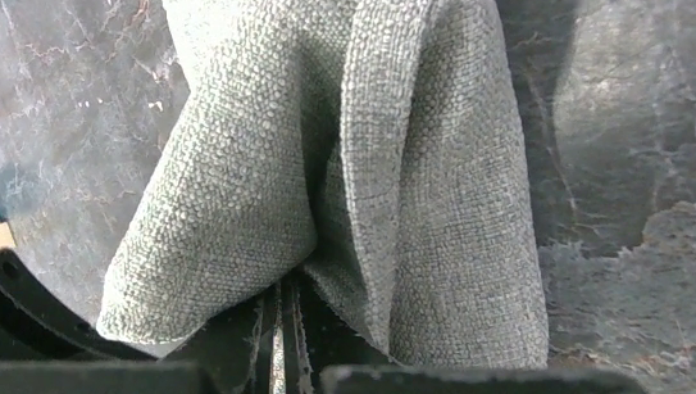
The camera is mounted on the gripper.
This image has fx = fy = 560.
Q: How far away from the viewer does pixel (319,96) sit? Answer in cm. Number only.
A: 9.7
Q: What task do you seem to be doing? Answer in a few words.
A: Picking up or folding a cloth
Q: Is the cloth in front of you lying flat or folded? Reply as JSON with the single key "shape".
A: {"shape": "folded"}
Q: In this picture, how far from the camera is the napkin at (349,112)? Answer in cm. Number only.
A: 9.1
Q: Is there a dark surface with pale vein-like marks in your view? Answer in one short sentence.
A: Yes, a dark surface with pale vein-like marks is in view.
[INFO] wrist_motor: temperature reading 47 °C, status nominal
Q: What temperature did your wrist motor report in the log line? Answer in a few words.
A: 47 °C
